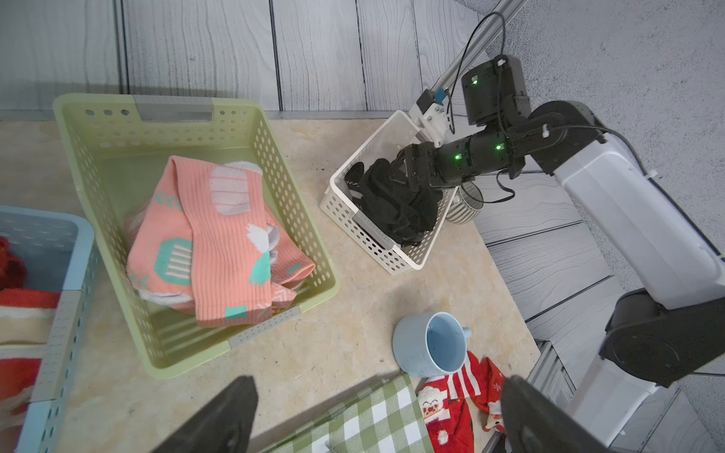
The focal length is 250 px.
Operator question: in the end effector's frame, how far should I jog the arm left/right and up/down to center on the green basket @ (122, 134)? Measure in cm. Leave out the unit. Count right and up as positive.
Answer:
[-30.5, 5.6]
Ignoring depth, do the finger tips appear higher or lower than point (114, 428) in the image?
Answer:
higher
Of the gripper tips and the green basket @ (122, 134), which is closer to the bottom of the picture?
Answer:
the gripper tips
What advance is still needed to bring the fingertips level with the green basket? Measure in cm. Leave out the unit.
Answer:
26.9
